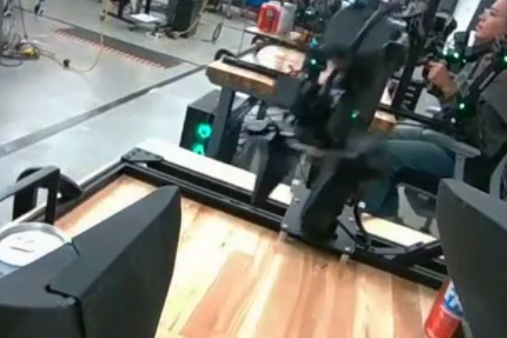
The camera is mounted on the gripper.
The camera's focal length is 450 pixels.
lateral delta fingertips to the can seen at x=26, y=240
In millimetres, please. Left: 195 millimeters.
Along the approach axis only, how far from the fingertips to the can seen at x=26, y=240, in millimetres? 204 millimeters.
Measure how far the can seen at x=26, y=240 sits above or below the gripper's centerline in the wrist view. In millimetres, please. Down: 148 millimeters.
